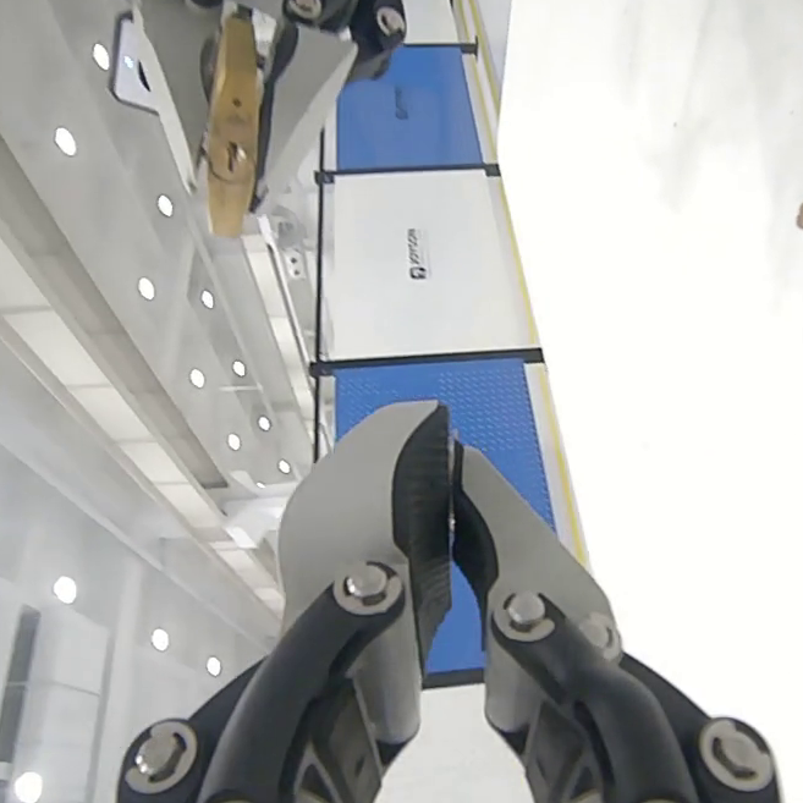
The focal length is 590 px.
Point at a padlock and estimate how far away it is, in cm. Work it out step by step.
Position in the image: (230, 130)
Opposite edges: (226, 236), (241, 15)
Span in the image = √((241 - 226)² + (236 - 15)²) = 222 px
Physical span ≈ 5.2 cm
Distance = focal length × physical span / span in the image = 590 × 5.2 / 222 = 13.8 cm
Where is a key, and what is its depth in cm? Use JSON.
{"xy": [452, 466], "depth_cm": 12.4}
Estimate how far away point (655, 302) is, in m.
0.35
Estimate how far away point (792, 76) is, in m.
0.21
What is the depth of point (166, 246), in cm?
571.6
